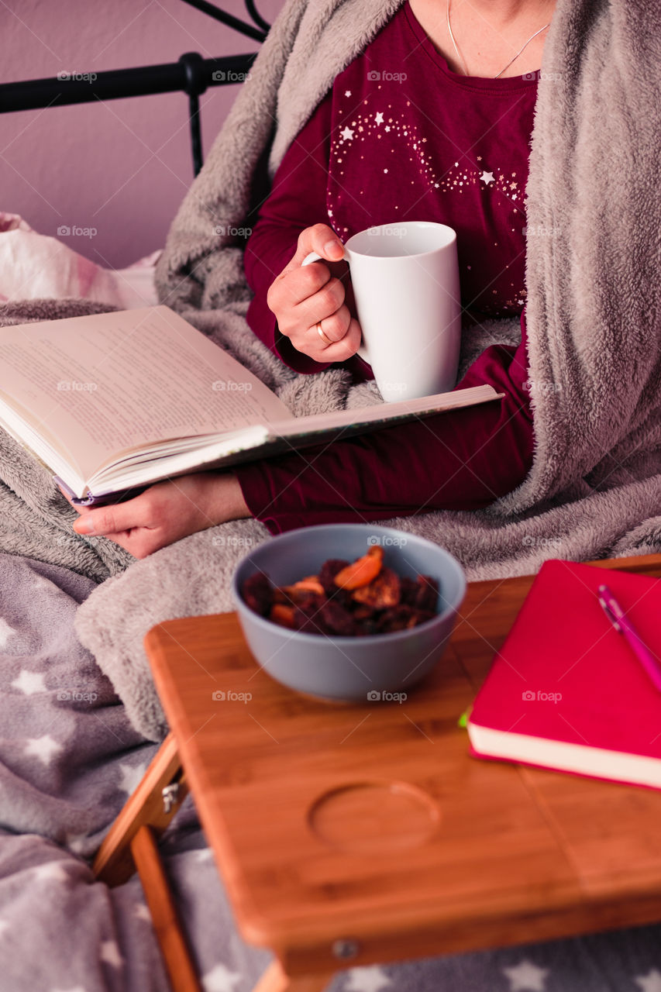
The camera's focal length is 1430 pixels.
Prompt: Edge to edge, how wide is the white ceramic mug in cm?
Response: Around 8.1 cm, I'd say.

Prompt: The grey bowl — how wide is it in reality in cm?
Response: My estimate is 13.1 cm.

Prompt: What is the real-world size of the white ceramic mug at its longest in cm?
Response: Best guess, 13.9 cm.

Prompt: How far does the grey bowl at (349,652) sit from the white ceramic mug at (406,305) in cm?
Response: They're about 37.6 cm apart.

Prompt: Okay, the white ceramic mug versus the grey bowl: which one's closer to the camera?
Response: Pretty sure it's the grey bowl.

